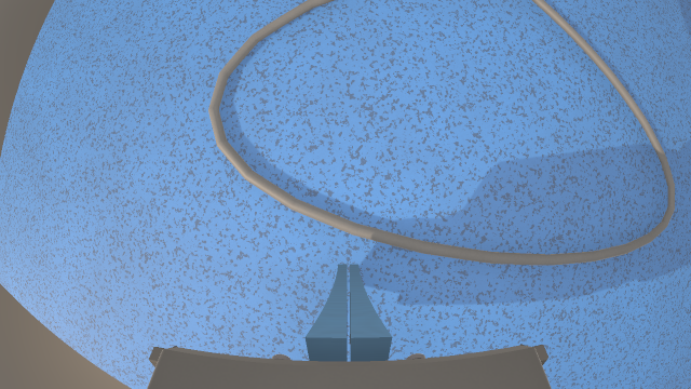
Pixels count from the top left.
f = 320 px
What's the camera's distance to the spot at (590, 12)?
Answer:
12.4 cm
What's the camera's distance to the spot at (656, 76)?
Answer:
11.9 cm
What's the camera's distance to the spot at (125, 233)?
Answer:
13.3 cm
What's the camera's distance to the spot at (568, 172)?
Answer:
12.1 cm
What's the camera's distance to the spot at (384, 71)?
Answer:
12.9 cm
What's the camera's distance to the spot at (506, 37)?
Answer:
12.6 cm
